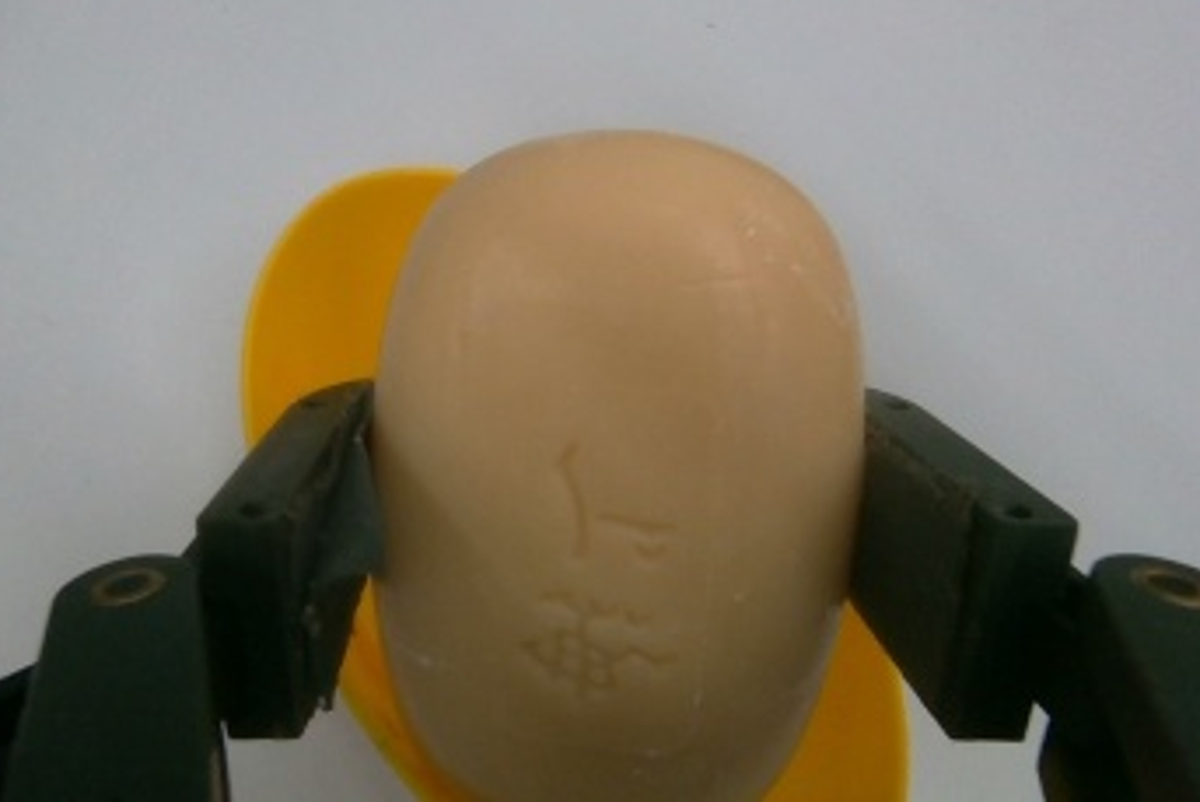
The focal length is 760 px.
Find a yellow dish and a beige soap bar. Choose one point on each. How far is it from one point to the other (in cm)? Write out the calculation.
Yellow dish: pixel (316, 320), depth: about 12.8 cm
Beige soap bar: pixel (620, 383), depth: about 7.4 cm
Difference across the image: about 4.5 cm
Depth difference = 12.8 - 7.4 = 5.4 cm
Total distance = sqrt(difference across the image^2 + depth difference^2) = sqrt(4.5^2 + 5.4^2) = 7.0 cm
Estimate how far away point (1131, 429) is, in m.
0.18
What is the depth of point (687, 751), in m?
0.08
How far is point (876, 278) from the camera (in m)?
0.19
